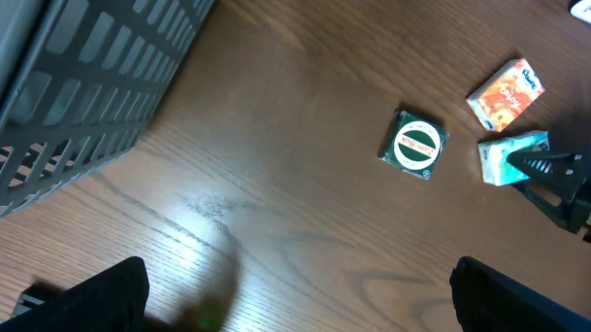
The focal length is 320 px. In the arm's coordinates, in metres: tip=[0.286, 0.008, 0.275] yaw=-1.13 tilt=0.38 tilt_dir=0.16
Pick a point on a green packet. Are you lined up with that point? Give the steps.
Green packet: pixel (412, 148)
Where the gripper would land: (270, 171)
Error right in the image ≈ 0.163 m
Error up in the image ≈ 0.030 m
Image right, in the arm's axes = (cos(yaw), sin(yaw)) = (cos(-1.13), sin(-1.13)) = (0.427, -0.904)
Image up, in the arm's axes = (-sin(yaw), cos(yaw)) = (0.904, 0.427)
Move = error right * image right + error up * image up = 0.163 * (0.427, -0.904) + 0.030 * (0.904, 0.427) = (0.097, -0.135) m
Target = tip + move = (0.286, 0.008) + (0.097, -0.135) = (0.383, -0.127) m
Length of the move = sqrt(0.097^2 + (-0.135)^2) = 0.166 m
Lined up (within 0.02 m)? 0.166 >= 0.02, so no
